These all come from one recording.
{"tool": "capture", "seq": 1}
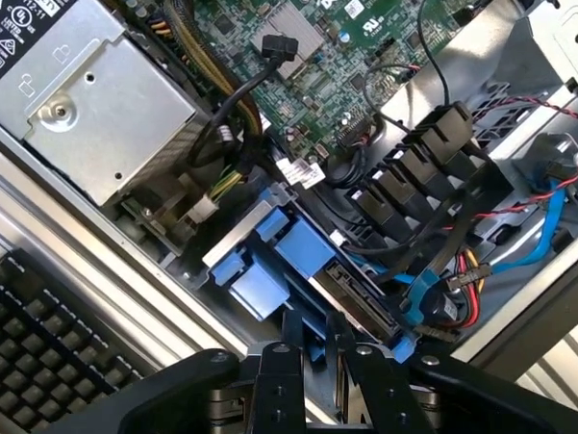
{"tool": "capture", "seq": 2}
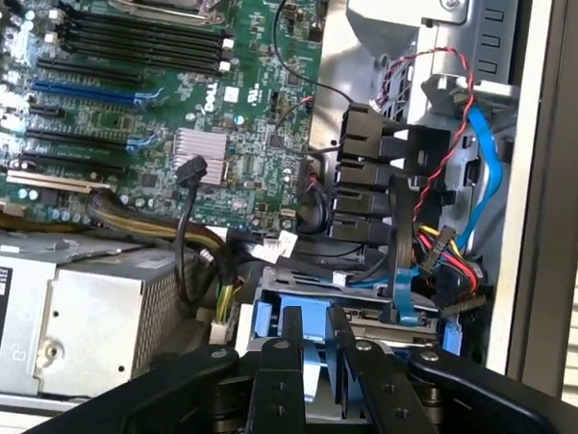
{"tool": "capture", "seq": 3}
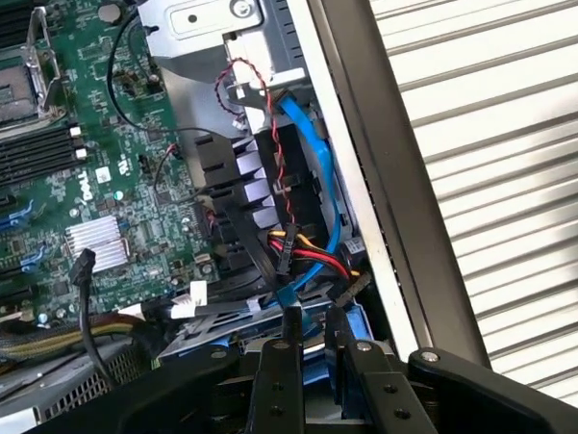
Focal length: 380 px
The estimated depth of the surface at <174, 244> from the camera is 13.5 inches.
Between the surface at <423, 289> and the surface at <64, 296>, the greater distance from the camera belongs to the surface at <64, 296>.
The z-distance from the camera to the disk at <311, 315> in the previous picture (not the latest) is 8.1 inches.
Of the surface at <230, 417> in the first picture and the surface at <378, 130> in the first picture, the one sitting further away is the surface at <378, 130> in the first picture.
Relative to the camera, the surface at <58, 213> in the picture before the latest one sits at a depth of 12.6 inches.
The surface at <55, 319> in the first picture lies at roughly 12.3 inches from the camera.
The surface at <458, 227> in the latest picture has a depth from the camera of 15.3 inches.
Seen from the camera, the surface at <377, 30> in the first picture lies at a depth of 12.5 inches.
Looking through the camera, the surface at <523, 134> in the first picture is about 10.4 inches away.
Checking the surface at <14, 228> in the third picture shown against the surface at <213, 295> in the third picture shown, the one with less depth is the surface at <213, 295> in the third picture shown.
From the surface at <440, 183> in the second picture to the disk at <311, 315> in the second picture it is 5.4 inches.
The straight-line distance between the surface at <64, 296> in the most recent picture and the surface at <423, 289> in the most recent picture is 11.9 inches.
